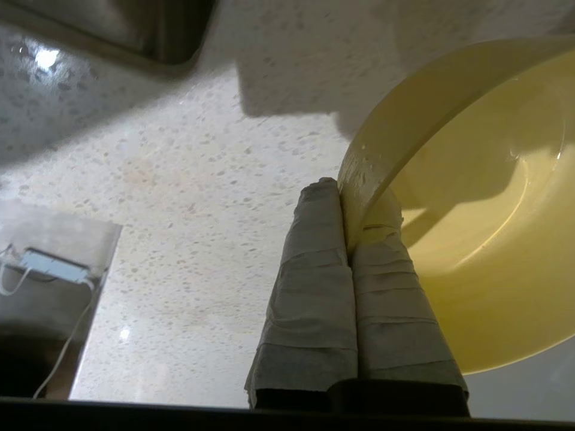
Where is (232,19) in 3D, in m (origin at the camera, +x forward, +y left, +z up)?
(0.175, 0.025, 0.089)

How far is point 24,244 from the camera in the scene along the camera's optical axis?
0.239 m

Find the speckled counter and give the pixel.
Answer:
[169,198]

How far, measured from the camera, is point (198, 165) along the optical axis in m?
0.215

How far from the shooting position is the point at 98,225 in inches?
9.18

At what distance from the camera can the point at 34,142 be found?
19.3cm

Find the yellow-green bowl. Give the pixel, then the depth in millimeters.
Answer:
(528, 227), 175 millimeters

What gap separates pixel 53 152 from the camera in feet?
0.648

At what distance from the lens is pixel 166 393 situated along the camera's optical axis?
1.202 ft

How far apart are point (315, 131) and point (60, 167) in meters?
0.136

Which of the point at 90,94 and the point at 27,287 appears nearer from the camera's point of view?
the point at 90,94

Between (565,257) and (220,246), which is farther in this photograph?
(220,246)

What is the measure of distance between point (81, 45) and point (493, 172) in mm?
190

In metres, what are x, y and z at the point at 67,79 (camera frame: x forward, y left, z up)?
(0.179, 0.100, 0.062)

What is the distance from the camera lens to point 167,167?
0.698ft

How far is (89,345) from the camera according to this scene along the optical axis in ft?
1.011

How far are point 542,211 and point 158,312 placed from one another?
257 millimetres

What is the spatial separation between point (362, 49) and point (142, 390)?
1.120 feet
